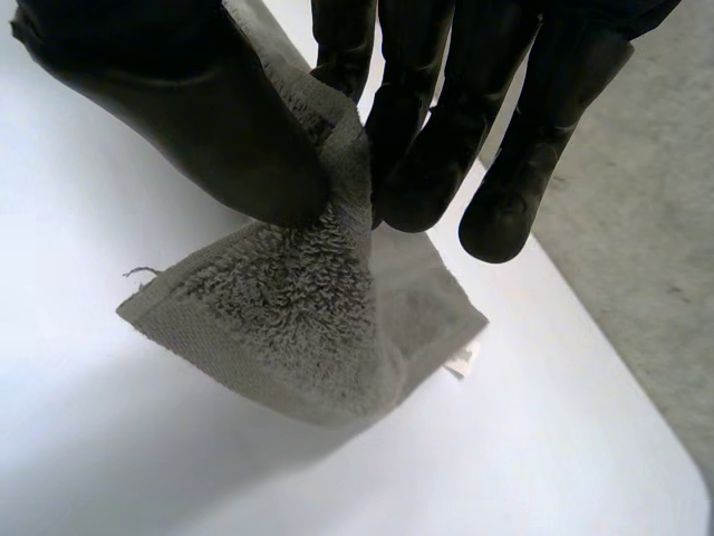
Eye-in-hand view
Q1. Locate a small white label with one point.
A1. (463, 359)

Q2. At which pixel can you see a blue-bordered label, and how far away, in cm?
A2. I can't find the blue-bordered label in this picture.

Q3. Looking at this photo, what's the depth of the spot at pixel (34, 101) in cm?
A3. About 32 cm.

